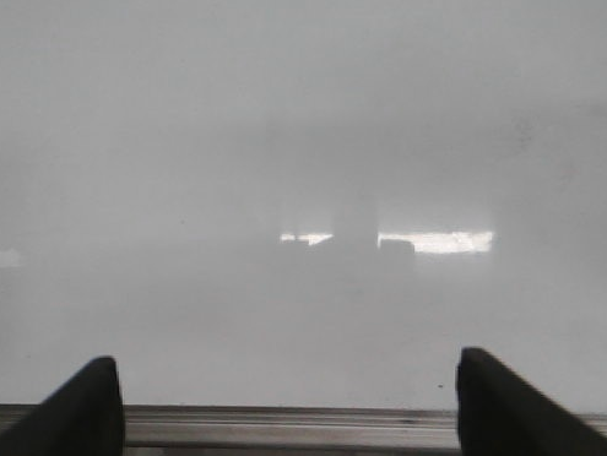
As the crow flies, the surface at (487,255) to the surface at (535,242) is 0.02 meters.
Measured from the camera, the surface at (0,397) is 0.31 meters away.
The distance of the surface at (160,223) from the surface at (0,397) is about 0.12 meters.
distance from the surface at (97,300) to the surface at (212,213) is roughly 0.07 meters
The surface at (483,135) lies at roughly 0.28 meters from the camera.
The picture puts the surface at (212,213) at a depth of 0.29 meters.
